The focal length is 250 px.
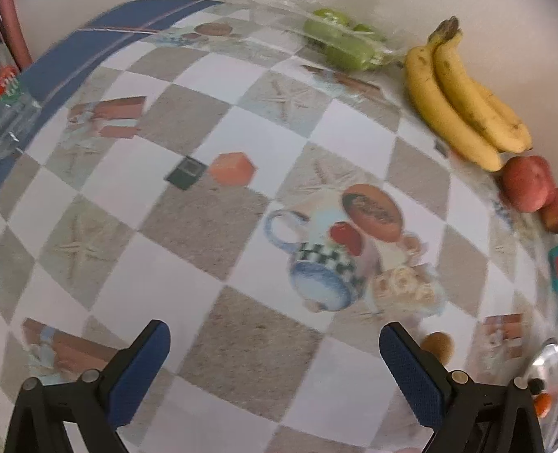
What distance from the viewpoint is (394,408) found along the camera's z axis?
0.12 m

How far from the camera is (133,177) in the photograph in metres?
0.15

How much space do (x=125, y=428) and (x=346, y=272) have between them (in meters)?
0.17

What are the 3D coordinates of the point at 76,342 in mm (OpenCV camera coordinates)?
(-126, 69, 107)

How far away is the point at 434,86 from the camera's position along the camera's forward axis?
0.664 feet

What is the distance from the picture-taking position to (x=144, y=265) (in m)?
0.14

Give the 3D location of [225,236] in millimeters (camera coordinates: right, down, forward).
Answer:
(-32, 6, 150)

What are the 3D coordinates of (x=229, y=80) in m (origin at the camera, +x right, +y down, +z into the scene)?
(-0.043, -0.132, 0.197)

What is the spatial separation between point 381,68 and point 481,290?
0.28 m

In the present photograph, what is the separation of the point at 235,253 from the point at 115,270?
0.08 m

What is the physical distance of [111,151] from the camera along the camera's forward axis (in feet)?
0.52

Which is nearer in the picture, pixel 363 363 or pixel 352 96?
pixel 363 363

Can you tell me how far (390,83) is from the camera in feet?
0.83

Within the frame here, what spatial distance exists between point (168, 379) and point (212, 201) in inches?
4.39

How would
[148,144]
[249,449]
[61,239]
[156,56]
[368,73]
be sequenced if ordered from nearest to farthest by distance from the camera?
[249,449]
[61,239]
[148,144]
[156,56]
[368,73]

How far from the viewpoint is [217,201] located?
0.16 metres

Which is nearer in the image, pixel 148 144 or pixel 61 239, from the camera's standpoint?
pixel 61 239

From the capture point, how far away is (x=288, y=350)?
131mm

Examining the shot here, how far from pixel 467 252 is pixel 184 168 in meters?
0.24

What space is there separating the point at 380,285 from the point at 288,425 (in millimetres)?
106

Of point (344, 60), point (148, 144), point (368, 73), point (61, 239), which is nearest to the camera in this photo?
point (61, 239)

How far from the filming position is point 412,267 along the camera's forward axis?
16.3cm

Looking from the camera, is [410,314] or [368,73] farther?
[368,73]
